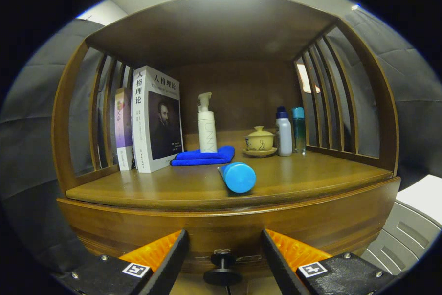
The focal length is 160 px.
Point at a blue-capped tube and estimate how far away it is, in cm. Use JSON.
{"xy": [238, 176], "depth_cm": 15.6}
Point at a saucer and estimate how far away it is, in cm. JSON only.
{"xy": [260, 154], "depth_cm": 37.1}
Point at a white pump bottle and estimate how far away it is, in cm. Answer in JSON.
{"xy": [206, 126], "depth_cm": 38.2}
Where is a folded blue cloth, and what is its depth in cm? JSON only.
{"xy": [203, 156], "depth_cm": 34.6}
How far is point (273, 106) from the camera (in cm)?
47.0
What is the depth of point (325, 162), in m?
0.264
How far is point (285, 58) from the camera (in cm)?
39.6
